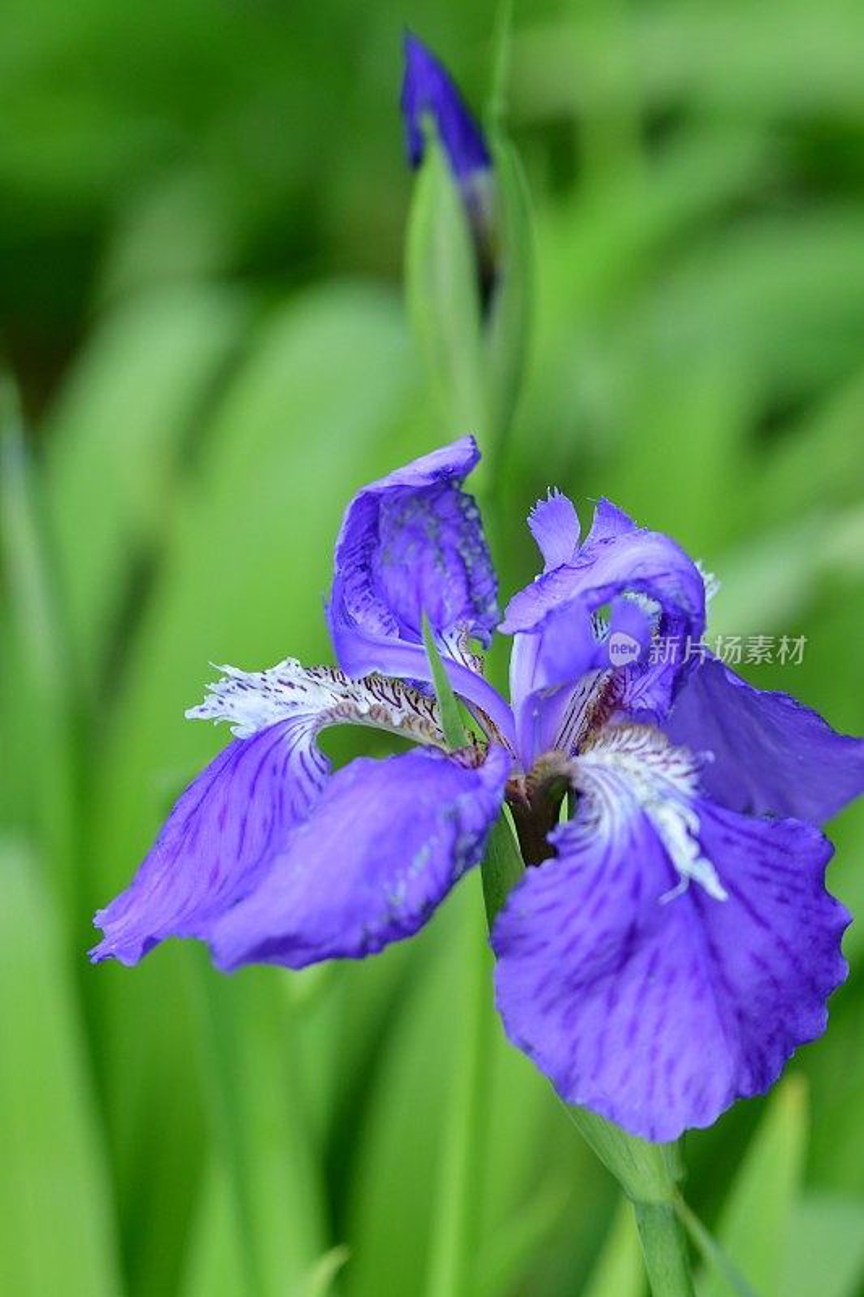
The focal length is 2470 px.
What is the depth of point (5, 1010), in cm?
40.3
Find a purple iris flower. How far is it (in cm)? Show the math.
Pixel: (585, 730)
Endpoints: (229, 672), (838, 944)
Apparent size = sqrt((838 - 229)^2 + (944 - 672)^2) = 667 px
Real size: about 7.6 cm
Depth = focal length * real size / apparent size = 2470 * 7.6 / 667 = 28.1 cm
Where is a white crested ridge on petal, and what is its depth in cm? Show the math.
Pixel: (316, 701)
Endpoints: (190, 707), (436, 710)
Apparent size = sqrt((436 - 190)^2 + (710 - 707)^2) = 246 px
Real size: about 3.1 cm
Depth = focal length * real size / apparent size = 2470 * 3.1 / 246 = 31.1 cm
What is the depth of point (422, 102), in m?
0.392
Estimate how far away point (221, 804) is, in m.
0.297
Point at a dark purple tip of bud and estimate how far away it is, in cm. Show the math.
Pixel: (443, 112)
Endpoints: (406, 33), (470, 179)
Apparent size = sqrt((470 - 406)^2 + (179 - 33)^2) = 159 px
Real size: about 2.5 cm
Depth = focal length * real size / apparent size = 2470 * 2.5 / 159 = 38.8 cm
